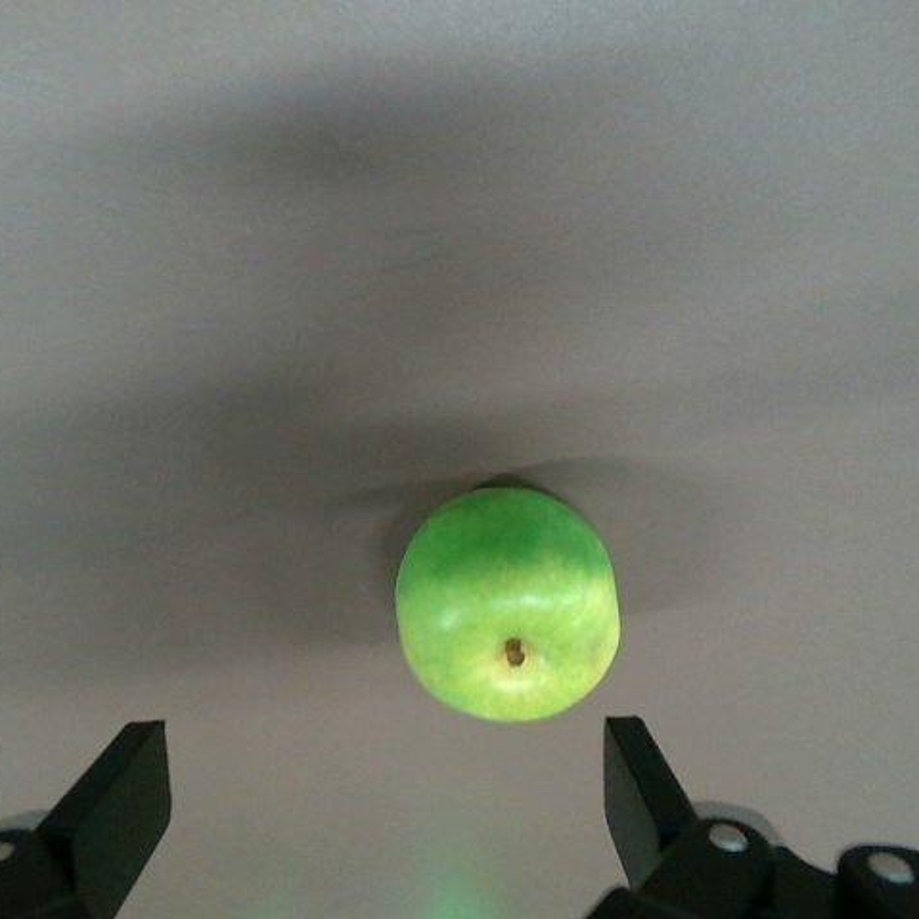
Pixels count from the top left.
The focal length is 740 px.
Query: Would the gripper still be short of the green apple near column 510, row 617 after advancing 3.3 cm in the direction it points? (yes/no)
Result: yes
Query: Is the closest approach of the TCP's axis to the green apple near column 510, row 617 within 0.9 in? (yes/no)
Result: no
